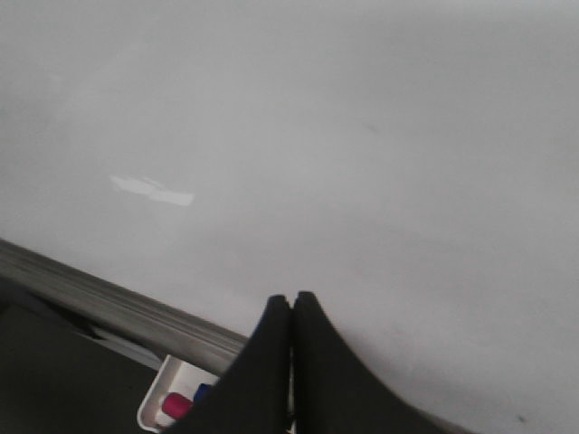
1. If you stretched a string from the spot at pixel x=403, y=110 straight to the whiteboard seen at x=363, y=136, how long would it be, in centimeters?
Straight-line distance, the spot at pixel x=403, y=110 to the whiteboard seen at x=363, y=136: 1.9 centimeters.
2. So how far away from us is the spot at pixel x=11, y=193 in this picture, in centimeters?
Measured from the camera, the spot at pixel x=11, y=193 is 23.2 centimeters away.
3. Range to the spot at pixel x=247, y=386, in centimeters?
Seen from the camera, the spot at pixel x=247, y=386 lies at a depth of 7.3 centimeters.
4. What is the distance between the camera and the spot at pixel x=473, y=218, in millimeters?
Seen from the camera, the spot at pixel x=473, y=218 lies at a depth of 166 millimeters.
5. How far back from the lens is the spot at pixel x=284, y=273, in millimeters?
In camera coordinates, the spot at pixel x=284, y=273 has a depth of 185 millimeters.
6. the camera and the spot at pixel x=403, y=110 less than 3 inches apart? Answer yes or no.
No
